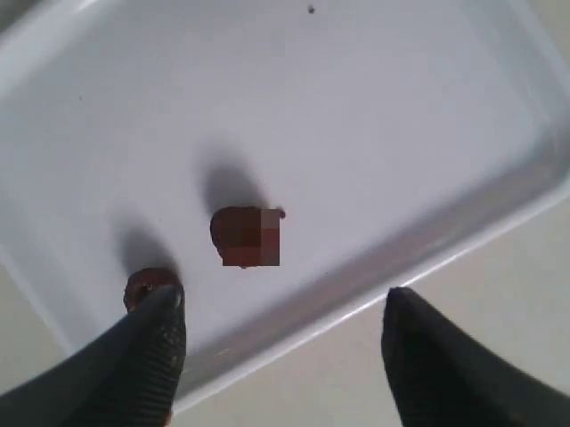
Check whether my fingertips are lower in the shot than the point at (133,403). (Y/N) N
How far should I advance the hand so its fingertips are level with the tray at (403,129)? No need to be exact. 9 centimeters
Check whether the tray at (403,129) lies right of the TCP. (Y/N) Y
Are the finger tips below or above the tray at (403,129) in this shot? below
